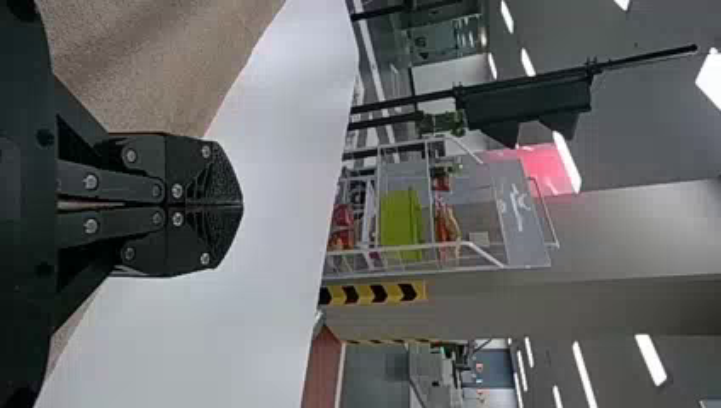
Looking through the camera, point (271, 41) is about 51.8 centimeters away.
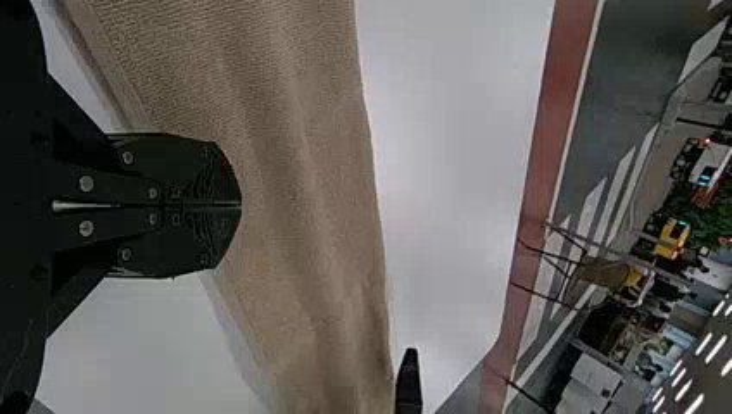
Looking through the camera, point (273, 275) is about 30.4 centimeters away.
